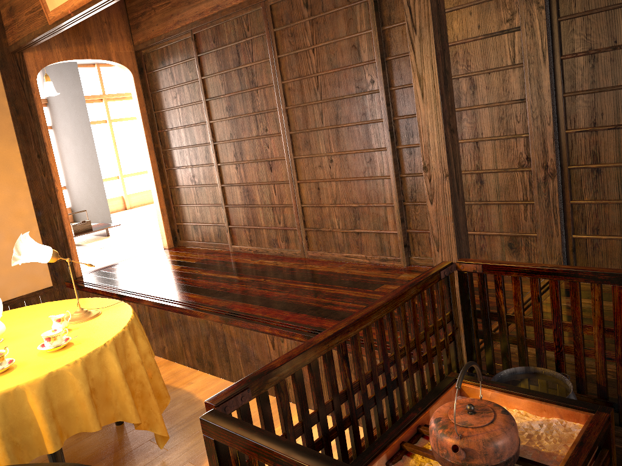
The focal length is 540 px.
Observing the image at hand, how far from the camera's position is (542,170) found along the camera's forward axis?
9.63ft

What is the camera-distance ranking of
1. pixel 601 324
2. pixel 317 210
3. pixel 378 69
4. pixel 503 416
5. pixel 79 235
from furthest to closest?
pixel 79 235
pixel 317 210
pixel 378 69
pixel 601 324
pixel 503 416

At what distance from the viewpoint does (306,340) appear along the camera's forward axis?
2.80m

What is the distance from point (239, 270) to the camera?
4.30m

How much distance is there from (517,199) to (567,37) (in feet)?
2.99

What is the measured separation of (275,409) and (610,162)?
220 cm

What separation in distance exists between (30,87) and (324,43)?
263 cm

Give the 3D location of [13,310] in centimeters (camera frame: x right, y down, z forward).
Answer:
(-175, 55, 316)

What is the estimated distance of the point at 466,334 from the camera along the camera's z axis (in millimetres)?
2013

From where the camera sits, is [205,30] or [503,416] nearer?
[503,416]

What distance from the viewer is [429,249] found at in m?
3.63

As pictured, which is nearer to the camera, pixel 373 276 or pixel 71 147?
pixel 373 276

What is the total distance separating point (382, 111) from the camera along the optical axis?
3.54 m

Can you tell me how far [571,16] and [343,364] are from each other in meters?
2.22

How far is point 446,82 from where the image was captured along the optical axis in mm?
2014

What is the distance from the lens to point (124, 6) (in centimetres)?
522

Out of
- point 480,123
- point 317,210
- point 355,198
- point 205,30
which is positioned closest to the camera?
point 480,123

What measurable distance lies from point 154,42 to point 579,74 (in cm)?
375

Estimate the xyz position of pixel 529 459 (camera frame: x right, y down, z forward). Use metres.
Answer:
(0.50, 0.55, 1.22)

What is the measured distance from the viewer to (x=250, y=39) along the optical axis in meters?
4.22

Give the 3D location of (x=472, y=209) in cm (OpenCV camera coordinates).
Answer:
(100, -5, 334)

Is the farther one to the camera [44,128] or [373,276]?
[44,128]

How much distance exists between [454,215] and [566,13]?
4.76 feet
